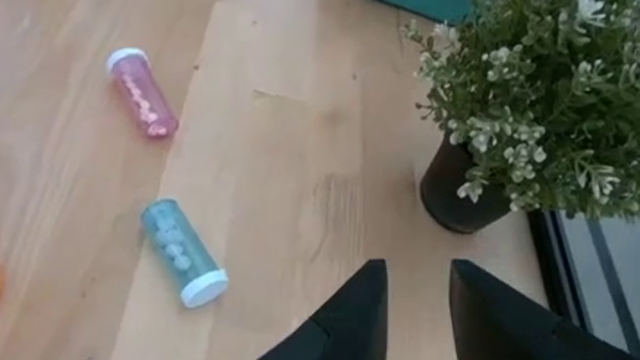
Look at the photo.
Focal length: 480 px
Is the spot at pixel 586,56 set back farther from the camera than the spot at pixel 422,284?
[A] Yes
[B] No
-> [B]
Could you estimate how far the spot at pixel 410,211 is from the camera?
[A] 55.4 cm
[B] 24.5 cm
[C] 83.4 cm
[D] 36.8 cm
-> [D]
Guess how far the spot at pixel 22,24 is from the lens.
[A] 56.7 cm
[B] 35.6 cm
-> [B]
what is distance of the spot at pixel 579,44 to the camera
[A] 22.8 cm
[B] 11.9 cm
[C] 6.3 cm
-> [A]
Report the depth value at the spot at pixel 40,265.
[A] 26.6 cm
[B] 18.0 cm
-> [A]
The spot at pixel 300,233 is how far from the camera?
[A] 32.7 cm
[B] 56.8 cm
[C] 98.6 cm
[D] 171.5 cm
-> [A]
I'd like to know the distance between the spot at pixel 422,284 and the spot at pixel 22,24.
[A] 33.5 cm
[B] 65.7 cm
[C] 128.9 cm
-> [A]
Give an estimate of the distance between the spot at pixel 579,44 and the spot at pixel 586,56. Report lengths in centimetres.
-> 1.0 cm
